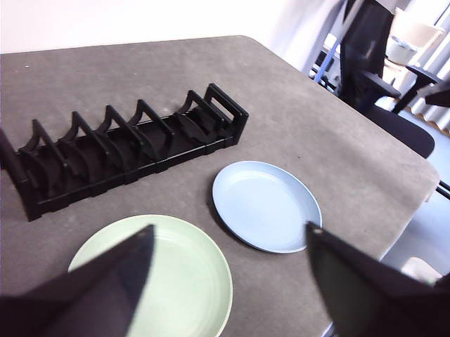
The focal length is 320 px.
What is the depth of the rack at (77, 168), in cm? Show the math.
Physical span ~ 12.4 cm
Edges: (112, 106), (139, 178)
Span in pixels = sqrt((139 - 112)**2 + (178 - 106)**2) = 77 px
Depth = focal length * physical span / span in pixels = 320 * 12.4 / 77 = 51.5 cm
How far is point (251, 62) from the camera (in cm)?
99.1
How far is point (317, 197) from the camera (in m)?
0.635
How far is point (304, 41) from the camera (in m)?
1.470
